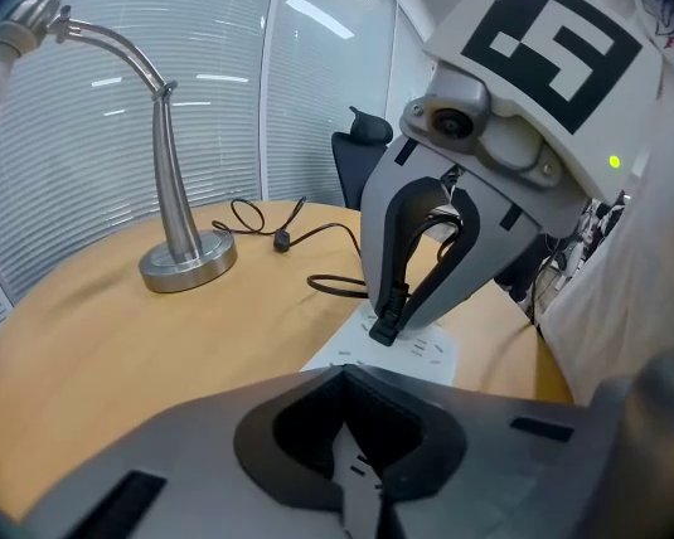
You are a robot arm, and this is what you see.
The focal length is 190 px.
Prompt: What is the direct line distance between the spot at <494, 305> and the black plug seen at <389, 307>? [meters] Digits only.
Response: 0.209

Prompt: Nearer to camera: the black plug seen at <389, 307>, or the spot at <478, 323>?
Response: black plug seen at <389, 307>

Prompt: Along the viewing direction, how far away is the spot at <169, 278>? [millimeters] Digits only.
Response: 186

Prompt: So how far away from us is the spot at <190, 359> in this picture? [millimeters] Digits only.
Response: 125

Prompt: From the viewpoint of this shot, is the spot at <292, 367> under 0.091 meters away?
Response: no

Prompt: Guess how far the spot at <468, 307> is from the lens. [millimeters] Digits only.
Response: 208

